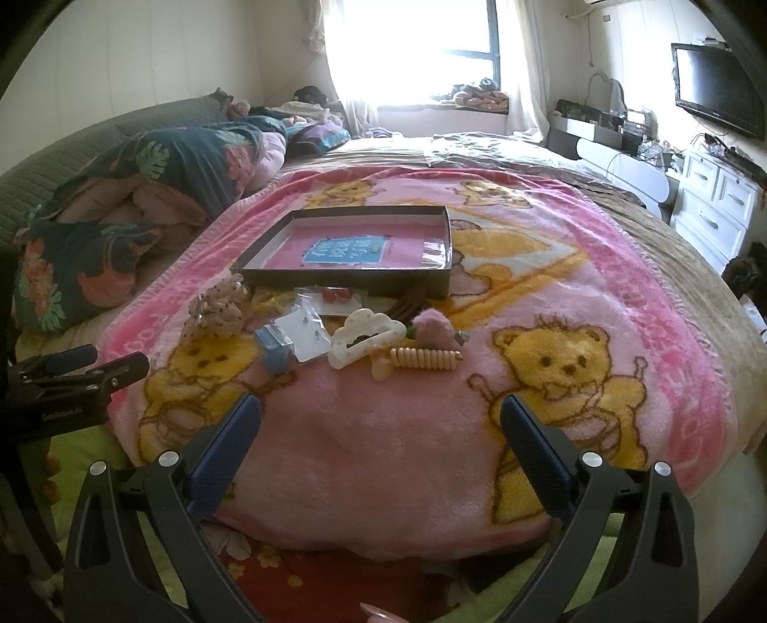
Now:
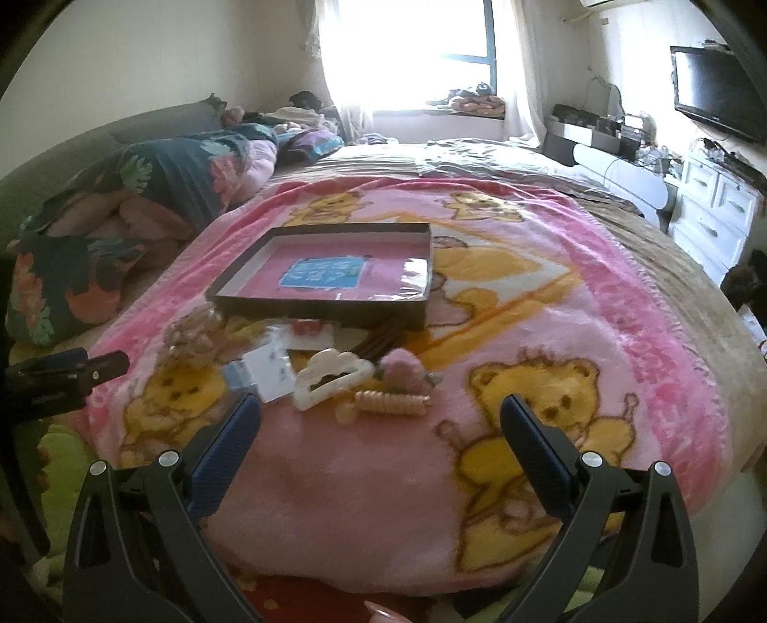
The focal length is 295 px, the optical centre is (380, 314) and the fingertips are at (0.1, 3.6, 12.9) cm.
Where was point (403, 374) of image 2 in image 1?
[435, 331]
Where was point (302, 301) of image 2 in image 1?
[331, 271]
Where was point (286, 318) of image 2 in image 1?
[316, 287]
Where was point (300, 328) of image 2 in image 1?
[330, 296]
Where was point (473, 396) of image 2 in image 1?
[498, 353]
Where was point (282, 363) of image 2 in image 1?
[315, 325]
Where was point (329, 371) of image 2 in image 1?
[363, 331]
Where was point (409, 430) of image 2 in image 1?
[442, 383]
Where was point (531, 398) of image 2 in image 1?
[550, 356]
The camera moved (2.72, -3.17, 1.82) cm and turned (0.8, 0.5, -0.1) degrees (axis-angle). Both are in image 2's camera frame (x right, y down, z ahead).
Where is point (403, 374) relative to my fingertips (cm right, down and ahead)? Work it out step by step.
Match in image 1: (435, 331)
Lens distortion: small
With the camera's turn undone = (435, 331) rotated by (-0.8, -0.5, 0.1) degrees = (432, 335)
Shift in y = 335 - 374 = -39 px
Pixels from centre = 335 - 314 = 21 px
Depth = (focal length * move down - pixels from centre * move ahead) / shift = (295 * (-3.17) - 21 * 1.82) / (-39) = (-935.15 - 38.22) / (-39) = -973.37 / (-39) = 25.0 cm
Right of the camera = (x - centre x) * depth / focal length = (403 - 380) * 25.0 / 295 = 1.9 cm
Down from the camera = (y - centre y) * depth / focal length = (374 - 314) * 25.0 / 295 = 5.1 cm
From the fingertips = (right, down, depth) - fingertips = (1.9, 5.1, 25.0) - (0.1, 3.6, 12.9) = (1.8, 1.5, 12.1) cm
Between the fingers? no
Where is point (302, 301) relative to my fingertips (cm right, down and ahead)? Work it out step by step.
Match in image 1: (331, 271)
Lens distortion: small
With the camera's turn undone = (331, 271) rotated by (-0.8, -0.5, 0.1) degrees = (329, 275)
Shift in x = 329 - 302 = 27 px
Pixels from centre = 329 - 380 = -51 px
Depth = (focal length * move right - pixels from centre * move ahead) / shift = (295 * 2.72 - (-51) * 1.82) / 27 = (802.4 - (-92.82)) / 27 = 895.22 / 27 = 33.2 cm
Right of the camera: about -9.1 cm
Down from the camera: about -1.5 cm
From the fingertips = (right, down, depth) - fingertips = (-9.1, -1.5, 33.2) - (0.1, 3.6, 12.9) = (-9.2, -5.1, 20.3) cm
Between the fingers? no
